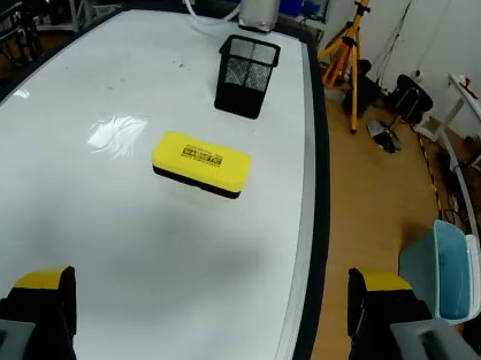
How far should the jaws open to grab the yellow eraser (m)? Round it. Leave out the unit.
0.05
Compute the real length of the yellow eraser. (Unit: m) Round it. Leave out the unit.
0.11
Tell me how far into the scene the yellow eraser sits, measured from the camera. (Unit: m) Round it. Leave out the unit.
0.27
